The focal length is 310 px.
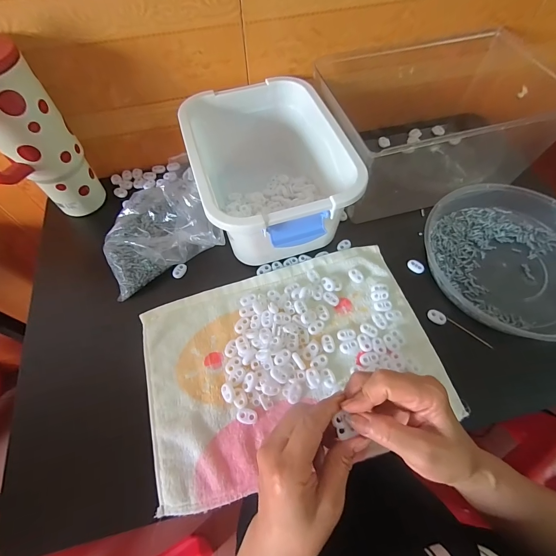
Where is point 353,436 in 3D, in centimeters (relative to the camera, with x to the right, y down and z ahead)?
(6.2, 13.1, 25.7)

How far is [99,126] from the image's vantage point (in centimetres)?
49.5

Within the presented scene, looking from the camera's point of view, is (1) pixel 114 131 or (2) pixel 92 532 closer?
(2) pixel 92 532

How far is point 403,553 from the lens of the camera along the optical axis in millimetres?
271

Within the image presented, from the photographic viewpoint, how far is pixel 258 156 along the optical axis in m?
0.505

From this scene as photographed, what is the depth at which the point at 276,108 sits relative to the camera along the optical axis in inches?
18.41

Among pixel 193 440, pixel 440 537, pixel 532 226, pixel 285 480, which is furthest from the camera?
pixel 532 226

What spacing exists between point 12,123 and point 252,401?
0.414m

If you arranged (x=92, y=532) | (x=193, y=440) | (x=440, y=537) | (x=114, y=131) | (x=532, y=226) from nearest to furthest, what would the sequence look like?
(x=440, y=537), (x=193, y=440), (x=92, y=532), (x=532, y=226), (x=114, y=131)

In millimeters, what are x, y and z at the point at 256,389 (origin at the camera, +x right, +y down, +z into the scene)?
(-24, 126, 352)

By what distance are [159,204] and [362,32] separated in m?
0.374

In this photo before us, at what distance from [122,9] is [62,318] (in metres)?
0.394

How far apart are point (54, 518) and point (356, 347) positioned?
40.7 centimetres

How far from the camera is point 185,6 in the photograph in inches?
14.67

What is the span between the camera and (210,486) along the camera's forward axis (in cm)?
31.2

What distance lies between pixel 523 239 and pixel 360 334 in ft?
0.961

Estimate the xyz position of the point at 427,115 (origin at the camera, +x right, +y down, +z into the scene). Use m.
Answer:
(0.296, -0.322, 0.619)

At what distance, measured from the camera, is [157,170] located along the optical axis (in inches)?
21.32

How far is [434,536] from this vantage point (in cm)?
27.2

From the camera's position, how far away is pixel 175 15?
37.7 cm

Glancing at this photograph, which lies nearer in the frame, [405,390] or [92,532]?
[405,390]

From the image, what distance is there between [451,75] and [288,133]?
1.055ft

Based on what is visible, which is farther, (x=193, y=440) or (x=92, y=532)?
(x=92, y=532)
